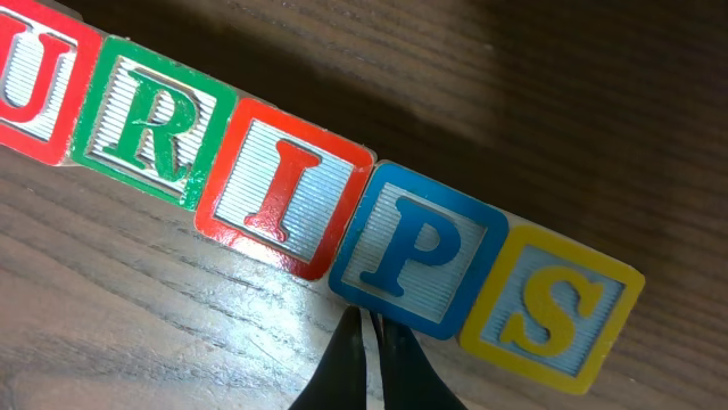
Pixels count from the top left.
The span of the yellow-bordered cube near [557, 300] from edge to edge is 2.9 cm.
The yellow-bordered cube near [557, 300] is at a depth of 7.6 cm.
